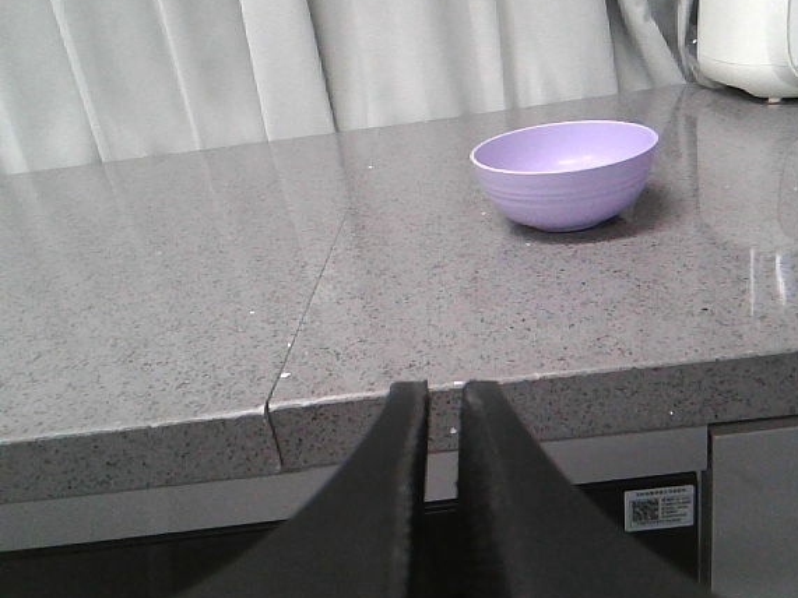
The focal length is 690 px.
the bowl forward distance from tips along the approach axis:
334 mm
the bowl lateral position vs fingertips:
right 76 mm
